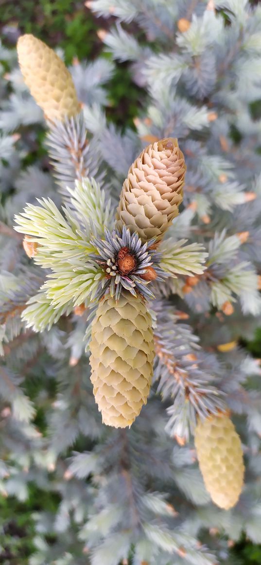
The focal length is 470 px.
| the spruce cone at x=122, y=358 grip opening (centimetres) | 3.4 |
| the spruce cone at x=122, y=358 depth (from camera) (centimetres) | 24.5 |
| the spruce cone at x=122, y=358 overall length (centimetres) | 7.2 |
